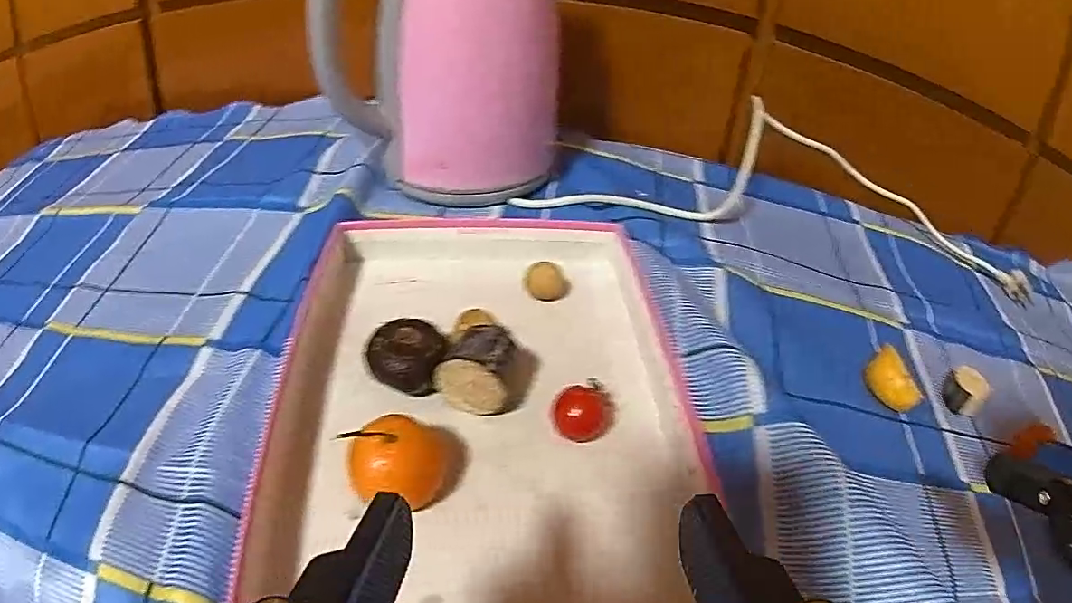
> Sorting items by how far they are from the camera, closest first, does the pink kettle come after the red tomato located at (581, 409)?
yes
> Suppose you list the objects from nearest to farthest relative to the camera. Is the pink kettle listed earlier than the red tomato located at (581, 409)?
no
